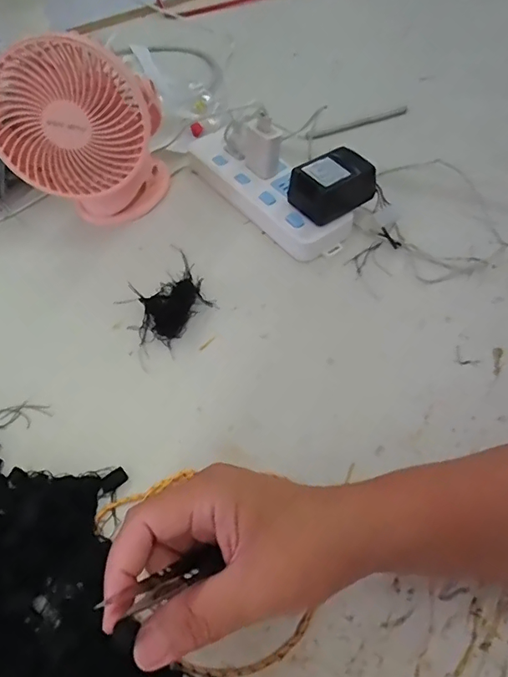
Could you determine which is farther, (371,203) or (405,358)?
(371,203)

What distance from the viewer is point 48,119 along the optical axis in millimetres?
397

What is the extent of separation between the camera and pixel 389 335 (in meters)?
0.425

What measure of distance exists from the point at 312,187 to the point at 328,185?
0.015 meters

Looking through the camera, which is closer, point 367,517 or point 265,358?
point 367,517

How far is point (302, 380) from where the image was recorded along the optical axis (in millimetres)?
410

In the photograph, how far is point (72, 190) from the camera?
44.2 cm

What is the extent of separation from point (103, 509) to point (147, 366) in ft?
0.380

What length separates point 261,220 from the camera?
1.620 feet

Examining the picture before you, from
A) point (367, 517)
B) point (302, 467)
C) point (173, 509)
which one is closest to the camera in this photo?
point (173, 509)

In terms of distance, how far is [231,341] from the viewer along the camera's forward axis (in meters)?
0.427

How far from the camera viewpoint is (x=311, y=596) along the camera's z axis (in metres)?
0.239

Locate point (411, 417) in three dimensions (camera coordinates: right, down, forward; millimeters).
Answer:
(121, 59, 391)

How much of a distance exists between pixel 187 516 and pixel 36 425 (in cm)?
20.4

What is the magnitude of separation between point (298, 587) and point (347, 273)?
0.297m

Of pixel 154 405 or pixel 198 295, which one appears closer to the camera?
pixel 154 405

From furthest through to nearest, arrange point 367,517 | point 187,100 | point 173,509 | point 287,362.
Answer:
point 187,100 → point 287,362 → point 367,517 → point 173,509

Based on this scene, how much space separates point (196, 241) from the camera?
49.4 centimetres

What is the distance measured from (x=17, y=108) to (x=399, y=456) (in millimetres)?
420

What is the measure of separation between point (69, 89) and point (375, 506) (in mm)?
385

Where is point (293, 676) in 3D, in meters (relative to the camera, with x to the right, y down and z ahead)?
(0.021, 0.187, 0.299)

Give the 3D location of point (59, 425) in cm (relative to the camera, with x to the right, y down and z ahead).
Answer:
(-15.2, 6.7, 38.6)

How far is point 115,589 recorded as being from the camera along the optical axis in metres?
0.226
